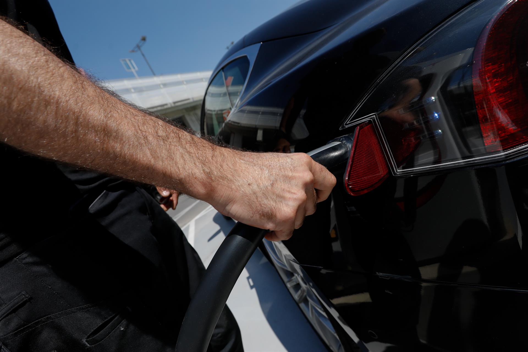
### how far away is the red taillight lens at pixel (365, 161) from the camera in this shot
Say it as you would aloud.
Thirty centimetres

